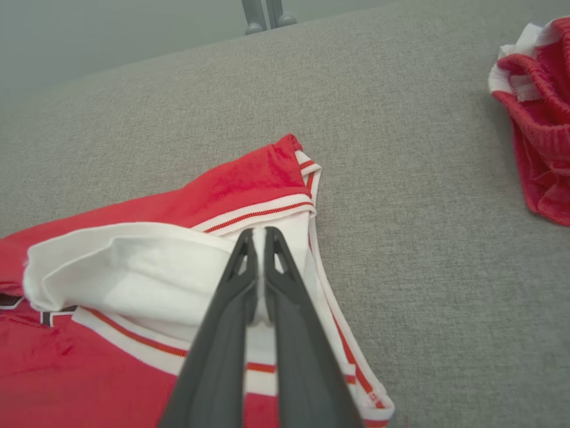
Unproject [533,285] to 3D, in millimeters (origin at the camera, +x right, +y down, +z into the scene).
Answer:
(121, 35, 154)

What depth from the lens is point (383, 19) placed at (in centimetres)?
30.3

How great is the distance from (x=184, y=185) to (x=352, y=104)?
0.469ft

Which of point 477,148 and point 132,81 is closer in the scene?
point 477,148

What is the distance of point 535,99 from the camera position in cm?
19.5

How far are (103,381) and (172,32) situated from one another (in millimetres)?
683

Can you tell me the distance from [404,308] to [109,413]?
0.533ft

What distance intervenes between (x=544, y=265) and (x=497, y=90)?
0.364 feet

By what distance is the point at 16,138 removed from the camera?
30.3cm

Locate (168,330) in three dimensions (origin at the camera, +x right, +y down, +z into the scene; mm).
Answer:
(-60, 60, 146)

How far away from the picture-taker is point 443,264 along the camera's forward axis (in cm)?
16.5

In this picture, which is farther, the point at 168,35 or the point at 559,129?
the point at 168,35

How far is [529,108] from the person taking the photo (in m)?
0.193

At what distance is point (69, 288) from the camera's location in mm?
135

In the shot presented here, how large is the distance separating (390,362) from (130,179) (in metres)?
0.218

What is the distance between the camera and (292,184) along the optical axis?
17.9cm

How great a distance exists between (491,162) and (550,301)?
3.27 inches

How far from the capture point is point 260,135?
23.0cm

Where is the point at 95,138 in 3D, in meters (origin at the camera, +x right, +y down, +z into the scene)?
(-0.185, -0.075, 0.267)

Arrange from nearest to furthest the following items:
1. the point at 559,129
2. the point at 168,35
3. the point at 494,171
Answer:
the point at 559,129, the point at 494,171, the point at 168,35

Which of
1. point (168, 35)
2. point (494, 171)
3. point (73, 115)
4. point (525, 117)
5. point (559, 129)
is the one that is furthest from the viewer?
point (168, 35)

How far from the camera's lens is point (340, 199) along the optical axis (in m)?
0.192

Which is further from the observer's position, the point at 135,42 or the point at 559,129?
the point at 135,42
